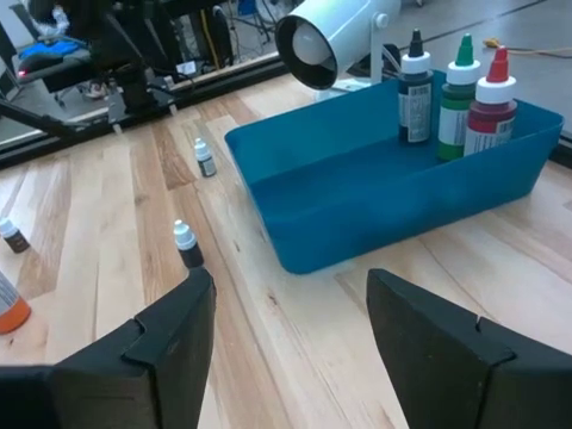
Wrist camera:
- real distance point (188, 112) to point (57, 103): 3.082m
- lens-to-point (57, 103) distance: 3.113m
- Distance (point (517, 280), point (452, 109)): 0.173m
